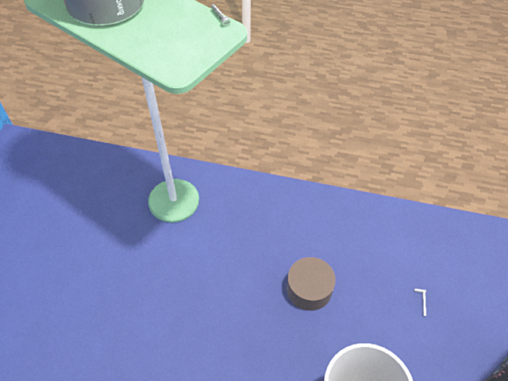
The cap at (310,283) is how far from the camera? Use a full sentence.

From the look of it, the cap at (310,283) is 0.579 metres from the camera.

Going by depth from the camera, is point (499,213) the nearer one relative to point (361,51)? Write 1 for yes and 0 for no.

1

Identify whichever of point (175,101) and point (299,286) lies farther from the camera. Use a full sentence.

Between point (175,101) and point (299,286), the one lying at greater depth is point (175,101).

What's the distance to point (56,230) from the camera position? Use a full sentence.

Point (56,230) is at a depth of 0.651 metres.

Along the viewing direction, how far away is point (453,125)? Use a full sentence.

From the look of it, point (453,125) is 1.653 metres from the camera.

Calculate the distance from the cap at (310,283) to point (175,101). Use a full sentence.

Taking depth into account, the cap at (310,283) and point (175,101) are 1.236 metres apart.

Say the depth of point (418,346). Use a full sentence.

Point (418,346) has a depth from the camera of 0.569 metres.

